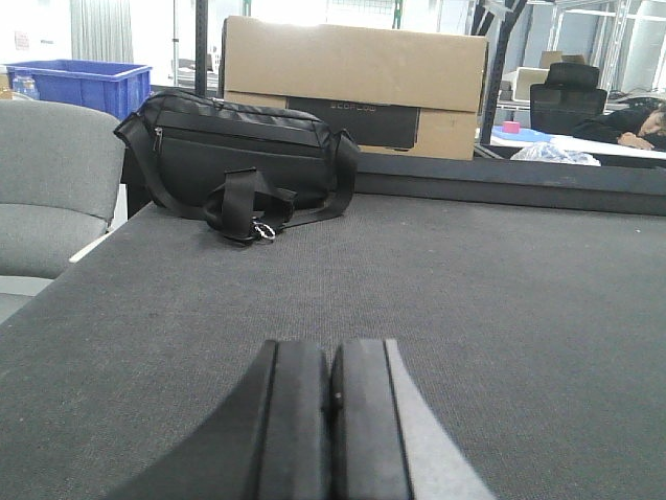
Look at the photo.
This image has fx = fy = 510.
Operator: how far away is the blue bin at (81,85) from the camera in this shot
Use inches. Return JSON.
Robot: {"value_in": 53.6}
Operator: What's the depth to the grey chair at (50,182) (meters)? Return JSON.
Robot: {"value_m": 1.124}
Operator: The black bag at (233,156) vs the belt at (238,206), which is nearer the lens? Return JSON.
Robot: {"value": "belt"}
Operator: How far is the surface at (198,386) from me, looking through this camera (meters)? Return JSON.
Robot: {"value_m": 0.373}
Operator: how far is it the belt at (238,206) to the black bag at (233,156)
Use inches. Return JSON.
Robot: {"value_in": 5.7}
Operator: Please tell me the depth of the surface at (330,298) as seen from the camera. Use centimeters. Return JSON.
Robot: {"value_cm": 52.2}
